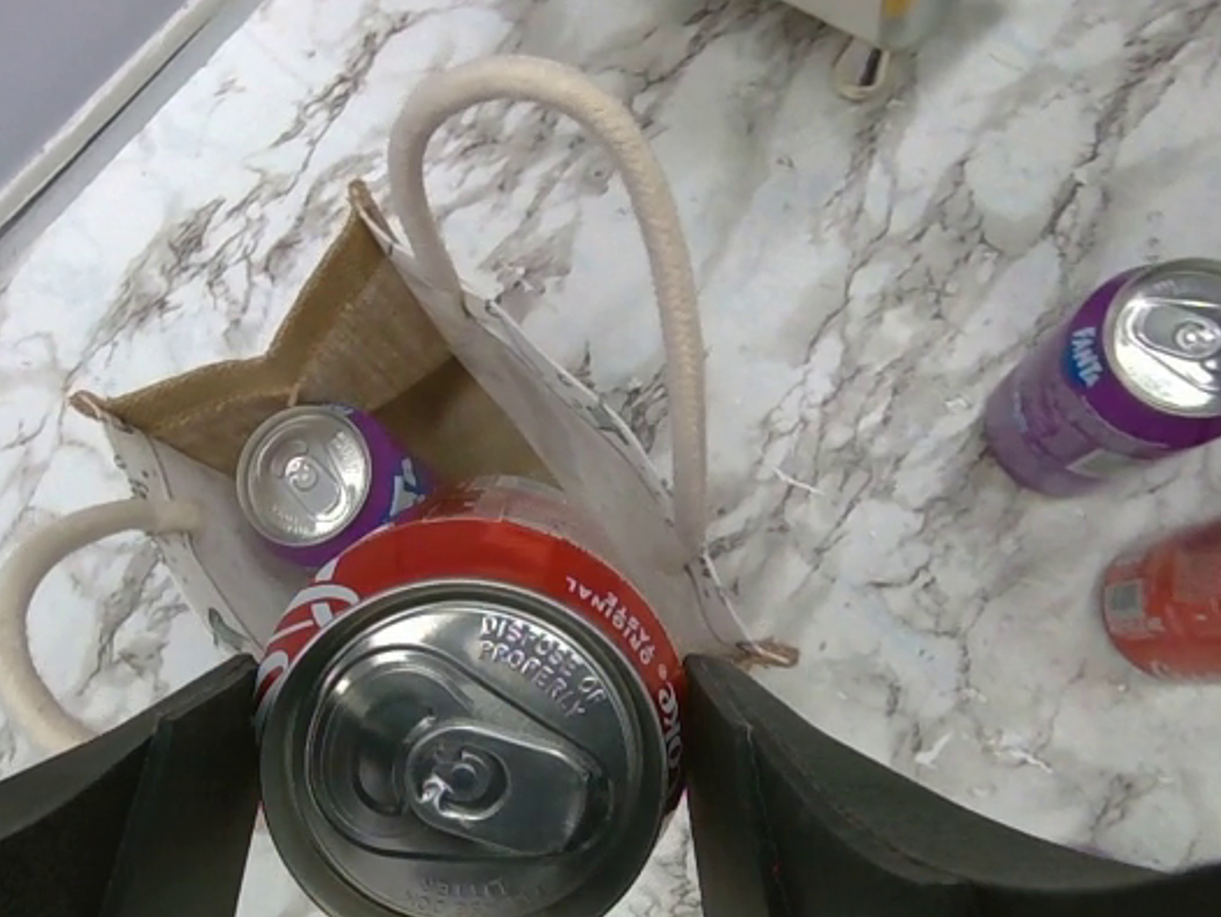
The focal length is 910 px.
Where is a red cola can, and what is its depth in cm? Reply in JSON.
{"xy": [1178, 595], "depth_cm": 32.8}
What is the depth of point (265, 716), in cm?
13.2
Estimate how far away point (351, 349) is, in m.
0.36
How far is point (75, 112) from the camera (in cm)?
52.5
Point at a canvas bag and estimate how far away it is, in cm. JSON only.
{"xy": [384, 335], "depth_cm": 37.2}
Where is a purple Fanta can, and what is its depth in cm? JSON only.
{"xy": [1143, 377], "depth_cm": 29.6}
